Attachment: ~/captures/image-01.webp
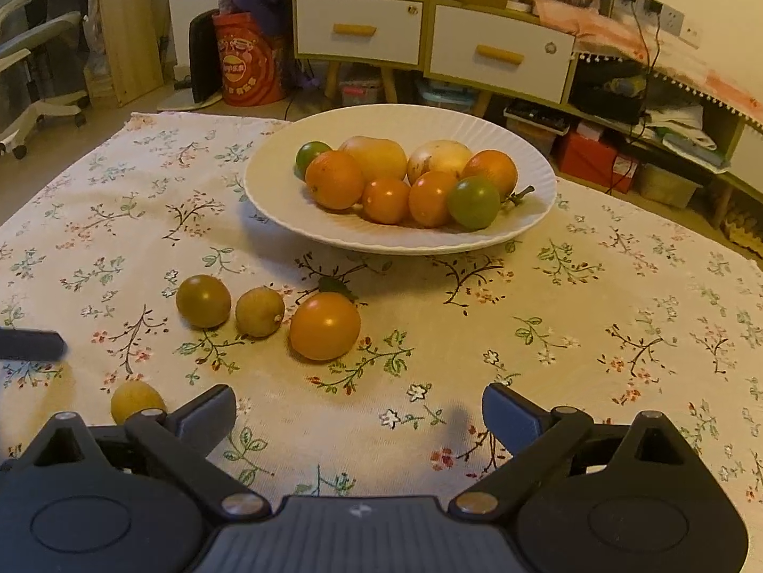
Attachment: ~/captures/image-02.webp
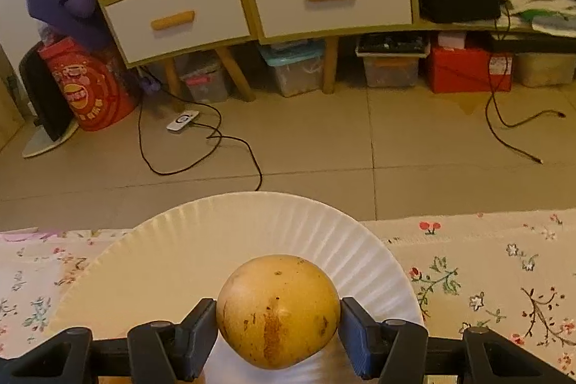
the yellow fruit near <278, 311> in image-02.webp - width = 1.6 inches
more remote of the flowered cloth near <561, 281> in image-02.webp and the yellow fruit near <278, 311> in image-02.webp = The flowered cloth
